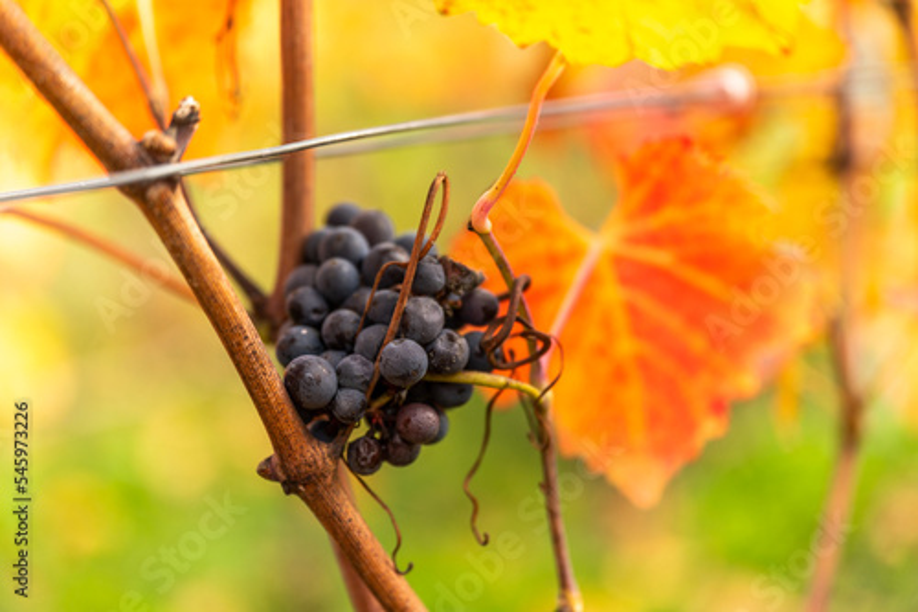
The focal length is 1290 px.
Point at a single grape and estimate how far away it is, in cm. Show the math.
Location: (311, 383)
Endpoints: (300, 357), (322, 407)
Size in pixels = √((322 − 300)² + (407 − 357)²) = 55 px
Real size ≈ 1.2 cm
Distance from the camera = focal length × real size ÷ size in pixels = 1290 × 1.2 ÷ 55 = 28.1 cm
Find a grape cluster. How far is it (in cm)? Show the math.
Location: (358, 335)
Endpoints: (362, 210), (395, 464)
Size in pixels = √((395 − 362)² + (464 − 210)²) = 256 px
Real size ≈ 5.9 cm
Distance from the camera = focal length × real size ÷ size in pixels = 1290 × 5.9 ÷ 256 = 29.7 cm
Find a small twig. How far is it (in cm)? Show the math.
Location: (548, 449)
Endpoints: (489, 232), (573, 611)
Size in pixels = √((573 − 489)² + (611 − 232)²) = 388 px
Real size ≈ 9.8 cm
Distance from the camera = focal length × real size ÷ size in pixels = 1290 × 9.8 ÷ 388 = 32.6 cm
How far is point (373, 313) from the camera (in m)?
0.30
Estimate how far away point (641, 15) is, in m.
0.30
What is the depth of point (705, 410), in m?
0.41
